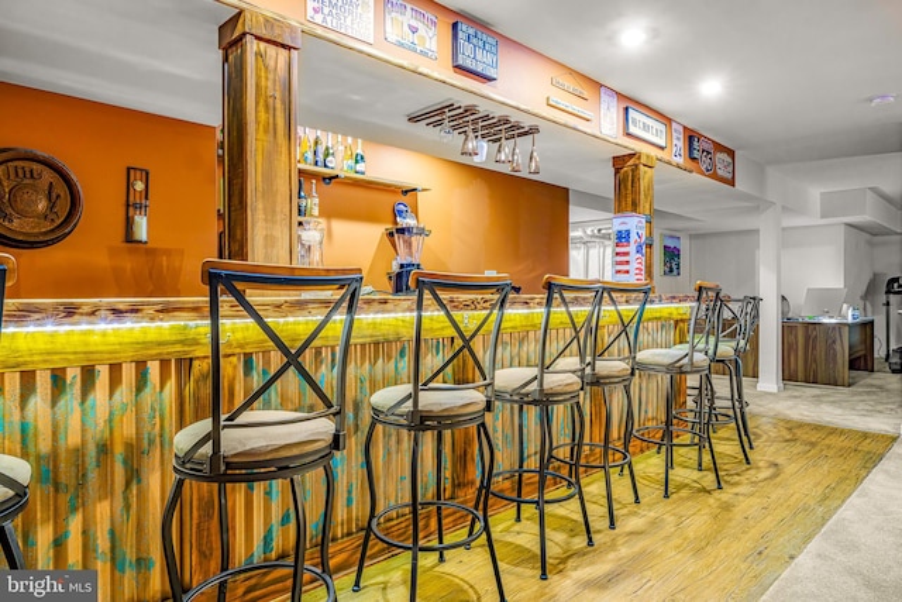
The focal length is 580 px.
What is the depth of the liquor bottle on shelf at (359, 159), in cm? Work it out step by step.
Edge pixels: (359, 139), (359, 175)
True size ≈ 29.6 cm
Size in the image = 175 - 139 = 36 px
Distance from the camera = focal length × true size / size in the image = 580 × 29.6 / 36 = 476.9 cm
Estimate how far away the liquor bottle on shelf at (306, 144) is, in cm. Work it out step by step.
Edge pixels: (304, 127), (306, 165)
True size ≈ 28.7 cm
Size in the image = √((306 - 304)² + (165 - 127)²) = 38 px
Distance from the camera = focal length × true size / size in the image = 580 × 28.7 / 38 = 438.1 cm
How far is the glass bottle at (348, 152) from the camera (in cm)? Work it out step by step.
Edge pixels: (348, 136), (347, 172)
True size ≈ 29.8 cm
Size in the image = √((348 - 347)² + (172 - 136)²) = 36 px
Distance from the camera = focal length × true size / size in the image = 580 × 29.8 / 36 = 480.1 cm
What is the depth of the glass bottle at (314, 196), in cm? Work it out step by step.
Edge pixels: (313, 179), (313, 217)
True size ≈ 28.4 cm
Size in the image = 217 - 179 = 38 px
Distance from the camera = focal length × true size / size in the image = 580 × 28.4 / 38 = 433.5 cm
